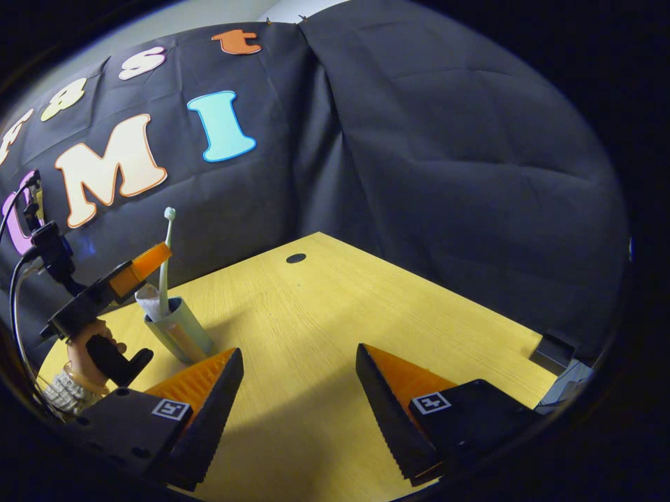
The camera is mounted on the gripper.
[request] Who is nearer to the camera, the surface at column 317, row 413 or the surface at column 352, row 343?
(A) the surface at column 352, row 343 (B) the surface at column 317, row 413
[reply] (B)
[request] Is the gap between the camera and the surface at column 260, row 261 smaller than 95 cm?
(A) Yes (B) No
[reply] (A)
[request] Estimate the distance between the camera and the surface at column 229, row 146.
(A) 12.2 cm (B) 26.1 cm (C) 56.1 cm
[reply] (C)
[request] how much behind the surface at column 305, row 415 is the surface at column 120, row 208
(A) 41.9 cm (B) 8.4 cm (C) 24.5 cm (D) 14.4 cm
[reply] (C)
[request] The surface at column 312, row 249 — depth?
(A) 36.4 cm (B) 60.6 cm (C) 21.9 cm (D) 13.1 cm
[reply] (B)
